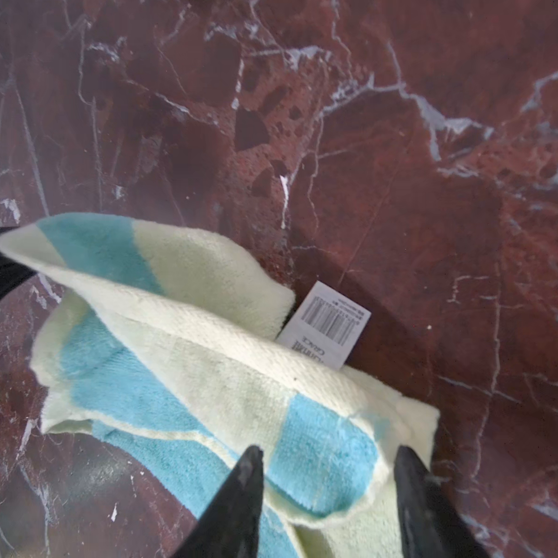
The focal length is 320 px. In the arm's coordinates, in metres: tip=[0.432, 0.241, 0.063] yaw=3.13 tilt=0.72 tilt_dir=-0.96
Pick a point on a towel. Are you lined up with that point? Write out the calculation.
Towel: at (161, 365)
Where the gripper would land if lowered vertically: (356, 429)
Gap right in the picture ≈ -0.076 m
Gap up in the picture ≈ 0.022 m
Picture right, in the arm's axes = (cos(yaw), sin(yaw)) = (cos(3.13), sin(3.13)) = (-1.000, 0.012)
Picture up, in the arm's axes = (-sin(yaw), cos(yaw)) = (-0.012, -1.000)
Move = gap right × picture right + gap up × picture up = -0.076 × (-1.000, 0.012) + 0.022 × (-0.012, -1.000) = (0.076, -0.023) m
Target = tip + move = (0.432, 0.241) + (0.076, -0.023) = (0.508, 0.218) m
Length of the move = √(0.076² + (-0.023)²) = 0.079 m
Lined up (within 0.02 m)? 0.079 ≥ 0.02, so no
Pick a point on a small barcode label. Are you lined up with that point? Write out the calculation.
Small barcode label: at (322, 315)
Where the gripper would land if lowered vertically: (356, 429)
Gap right in the picture ≈ -0.021 m
Gap up in the picture ≈ 0.041 m
Picture right, in the arm's axes = (cos(yaw), sin(yaw)) = (cos(3.13), sin(3.13)) = (-1.000, 0.012)
Picture up, in the arm's axes = (-sin(yaw), cos(yaw)) = (-0.012, -1.000)
Move = gap right × picture right + gap up × picture up = -0.021 × (-1.000, 0.012) + 0.041 × (-0.012, -1.000) = (0.021, -0.041) m
Target = tip + move = (0.432, 0.241) + (0.021, -0.041) = (0.453, 0.200) m
Length of the move = √(0.021² + (-0.041)²) = 0.046 m
Lined up (within 0.02 m)? 0.046 ≥ 0.02, so no
